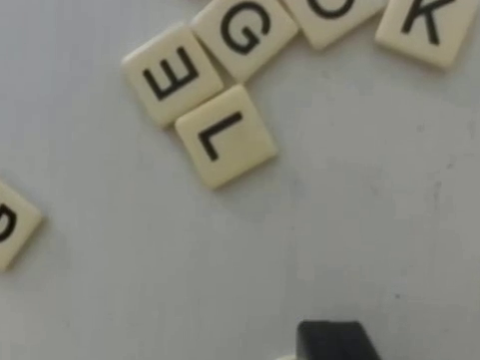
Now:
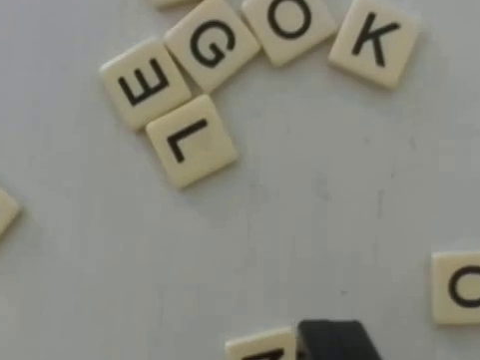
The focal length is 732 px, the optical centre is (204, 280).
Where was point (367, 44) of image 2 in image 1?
[419, 20]
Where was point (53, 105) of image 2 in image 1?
[73, 102]
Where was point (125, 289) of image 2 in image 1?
[157, 300]
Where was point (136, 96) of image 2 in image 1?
[163, 89]
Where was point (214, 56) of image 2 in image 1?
[247, 41]
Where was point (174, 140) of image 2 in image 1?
[206, 136]
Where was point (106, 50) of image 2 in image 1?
[129, 40]
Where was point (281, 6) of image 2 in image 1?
out of view
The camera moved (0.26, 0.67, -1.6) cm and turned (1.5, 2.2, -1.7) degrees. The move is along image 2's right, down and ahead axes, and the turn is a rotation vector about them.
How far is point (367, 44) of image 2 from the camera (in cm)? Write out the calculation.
In image 1: (419, 20)
Lens distortion: small
Corrected for the turn = (419, 20) rotated by (-1.5, -2.2, 1.7) degrees = (394, 50)
Parallax in x = 394 - 367 = 27 px
Pixels from centre = 394 - 204 = 190 px
Depth = (focal length * move right - pixels from centre * move ahead) / parallax = (732 * 0.26 - 190 * (-1.6)) / 27 = (190.32 - (-304)) / 27 = 494.32 / 27 = 18.3 cm
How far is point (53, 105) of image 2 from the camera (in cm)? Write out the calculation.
In image 1: (73, 102)
Lens distortion: small
Corrected for the turn = (73, 102) rotated by (-1.5, -2.2, 1.7) degrees = (50, 117)
Parallax in y = 117 - 105 = 12 px
Pixels from centre = 117 - 280 = -163 px
Depth = (focal length * move down - pixels from centre * move ahead) / parallax = (732 * 0.67 - (-163) * (-1.6)) / 12 = (490.44 - 260.8) / 12 = 229.64 / 12 = 19.1 cm
